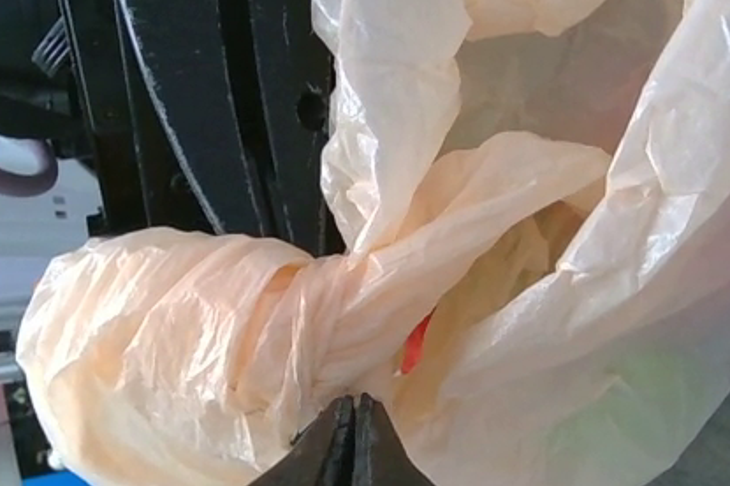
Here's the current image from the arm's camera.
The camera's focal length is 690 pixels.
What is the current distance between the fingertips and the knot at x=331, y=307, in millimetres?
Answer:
Something like 24 mm.
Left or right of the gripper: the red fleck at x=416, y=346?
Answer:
I'm going with right.
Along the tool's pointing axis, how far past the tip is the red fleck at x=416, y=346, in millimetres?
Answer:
14 mm from the fingertips.
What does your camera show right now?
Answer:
A crumpled, pale peach translucent plastic bag, twisted and bunched up, fills most of the view, with the tips of my dark gripper at the bottom edge.
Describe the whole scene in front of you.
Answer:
A thin, pale peach plastic bag takes up most of the view, gathered and twisted in the middle, with a bit of red showing through a gap and a faint green tint on the lower right. Behind it at the upper left are black, scuffed surfaces with a round hole, and further back a fork-like item and a grey-purple curved shape are partly visible. The dark pointed tips of my gripper reach in from the bottom, right by the bag.
